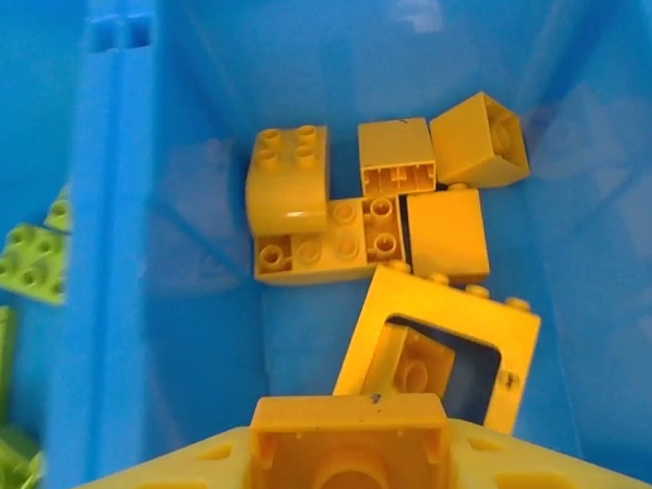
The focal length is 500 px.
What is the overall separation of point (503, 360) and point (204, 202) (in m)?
0.118

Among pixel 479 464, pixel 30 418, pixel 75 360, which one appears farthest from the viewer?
pixel 30 418

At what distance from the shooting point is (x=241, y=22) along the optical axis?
172 millimetres

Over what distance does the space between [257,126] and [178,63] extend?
7.3cm

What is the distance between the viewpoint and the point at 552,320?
205 millimetres

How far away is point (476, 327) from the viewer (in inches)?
6.97

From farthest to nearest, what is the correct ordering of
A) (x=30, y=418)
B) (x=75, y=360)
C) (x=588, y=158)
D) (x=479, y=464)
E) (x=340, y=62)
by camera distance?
(x=30, y=418) > (x=340, y=62) > (x=588, y=158) > (x=75, y=360) > (x=479, y=464)

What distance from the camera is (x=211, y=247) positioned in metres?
0.166

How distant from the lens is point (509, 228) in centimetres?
22.2

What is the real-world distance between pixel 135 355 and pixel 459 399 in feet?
0.387

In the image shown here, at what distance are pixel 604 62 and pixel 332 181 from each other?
4.74 inches

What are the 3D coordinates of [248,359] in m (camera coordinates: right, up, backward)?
(-0.030, -0.045, -0.191)

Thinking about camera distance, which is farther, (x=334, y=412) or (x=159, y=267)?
(x=159, y=267)

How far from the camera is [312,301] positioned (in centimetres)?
22.2

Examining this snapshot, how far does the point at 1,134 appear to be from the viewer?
0.731 ft

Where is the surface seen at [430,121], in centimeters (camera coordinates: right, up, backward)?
(5.0, 5.8, -23.5)

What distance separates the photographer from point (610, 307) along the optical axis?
15.8 cm

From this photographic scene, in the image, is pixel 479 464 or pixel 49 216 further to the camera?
pixel 49 216

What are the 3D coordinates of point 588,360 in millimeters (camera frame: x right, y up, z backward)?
(97, -43, -177)

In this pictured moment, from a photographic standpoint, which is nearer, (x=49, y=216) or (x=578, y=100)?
(x=578, y=100)

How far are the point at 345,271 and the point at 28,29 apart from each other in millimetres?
142

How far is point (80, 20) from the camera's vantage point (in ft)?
0.552

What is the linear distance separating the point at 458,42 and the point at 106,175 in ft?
0.445
